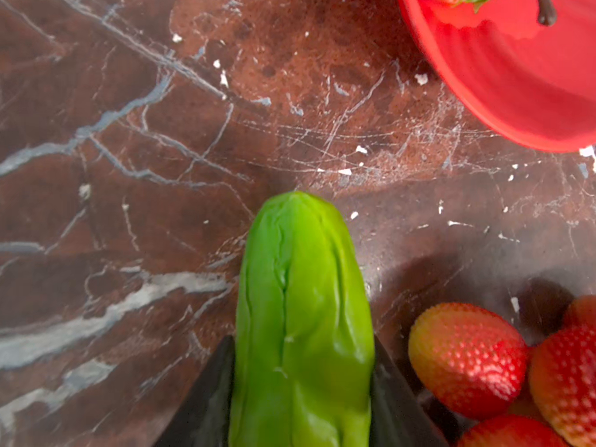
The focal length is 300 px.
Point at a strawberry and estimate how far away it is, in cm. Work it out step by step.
Position in the image: (469, 352)
Endpoints: (436, 398), (498, 315)
Size in pixels = sqrt((498 - 436)^2 + (398 - 315)^2) = 104 px
Actual size ≈ 3.6 cm
Distance from the camera = focal length * actual size / size in pixels = 300 * 3.6 / 104 = 10.4 cm
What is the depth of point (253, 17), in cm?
11.4
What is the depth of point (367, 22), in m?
0.126
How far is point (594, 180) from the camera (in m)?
0.162
